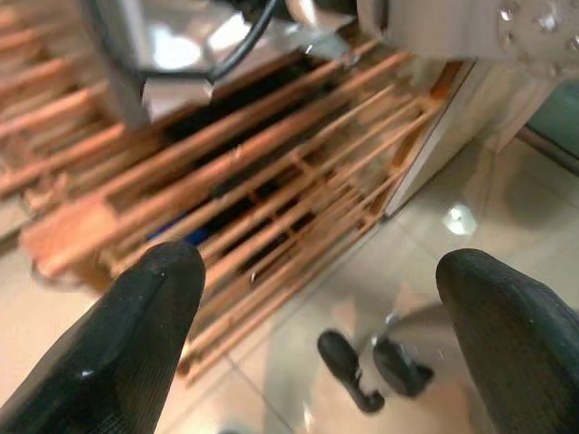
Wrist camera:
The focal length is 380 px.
Estimate depth: the spot at (374, 231). (Unit: inches) Roughly is fine.
=> 36
How far off is the spot at (480, 284) from whoever took this picture? (Unit: inches) Roughly is fine.
=> 3
Tell me which of the spot at (419, 160) and the spot at (23, 95) sits nearer to the lens.
=> spot at (23, 95)
How much distance separates the camera from the spot at (406, 130)? (Unit: inches) Roughly is fine.
=> 23
how far is it the spot at (23, 95) to the spot at (480, 284)
(Unit: inches) Roughly is fine.
=> 13
depth from camera for the spot at (148, 35)
(Unit: inches) Roughly is fine.
=> 9
Estimate the distance from the camera to the spot at (179, 66). (Unit: inches) Roughly is fine.
=> 10
Give me the direct distance from the spot at (148, 35) to the spot at (406, 130). (Unit: inches) Roughly is fine.
=> 17
